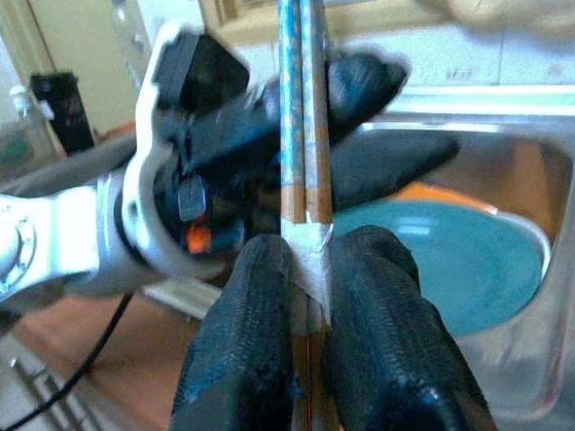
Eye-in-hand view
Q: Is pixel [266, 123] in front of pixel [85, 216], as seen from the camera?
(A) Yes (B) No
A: (A)
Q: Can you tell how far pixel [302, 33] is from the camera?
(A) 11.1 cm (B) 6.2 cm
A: (A)
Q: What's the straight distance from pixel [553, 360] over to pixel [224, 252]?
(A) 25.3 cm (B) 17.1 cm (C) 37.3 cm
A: (B)
